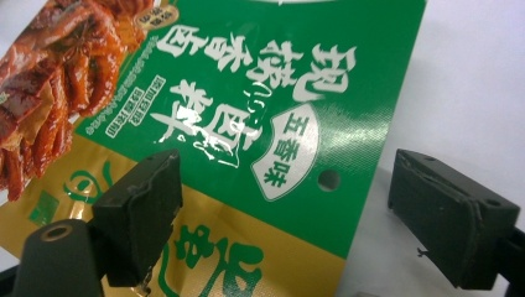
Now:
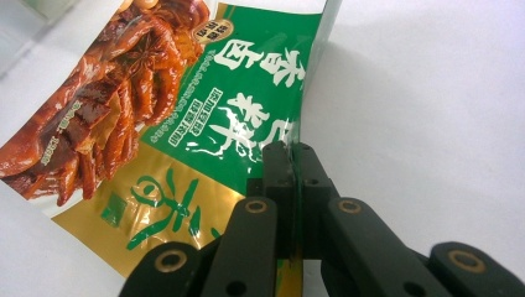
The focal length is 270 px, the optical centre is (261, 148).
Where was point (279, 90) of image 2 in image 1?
[223, 76]
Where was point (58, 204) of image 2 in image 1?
out of view
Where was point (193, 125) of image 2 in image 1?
[133, 114]
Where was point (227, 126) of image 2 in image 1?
[169, 114]
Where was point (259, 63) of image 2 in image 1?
[203, 49]
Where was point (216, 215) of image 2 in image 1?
hidden
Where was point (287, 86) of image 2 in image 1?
[232, 71]
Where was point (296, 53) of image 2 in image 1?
[242, 38]
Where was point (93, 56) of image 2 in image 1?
[25, 44]
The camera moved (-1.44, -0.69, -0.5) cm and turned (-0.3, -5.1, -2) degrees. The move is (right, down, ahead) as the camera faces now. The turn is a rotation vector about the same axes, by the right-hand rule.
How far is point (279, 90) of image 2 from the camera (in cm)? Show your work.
Match in image 1: (223, 76)
Lens distortion: small
Without the rotation = (223, 76) rotated by (0.3, 5.1, 2) degrees = (250, 74)
Parallax in x = 250 - 279 = -29 px
Pixels from centre = 250 - 261 = -11 px
Depth = (focal length * move right - pixels from centre * move ahead) / parallax = (270 * (-1.44) - (-11) * (-0.5)) / (-29) = (-388.8 - 5.5) / (-29) = -394.3 / (-29) = 13.6 cm
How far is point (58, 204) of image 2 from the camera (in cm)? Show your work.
Match in image 1: out of view, so can't triangulate
Estimated depth ≈ 14.5 cm
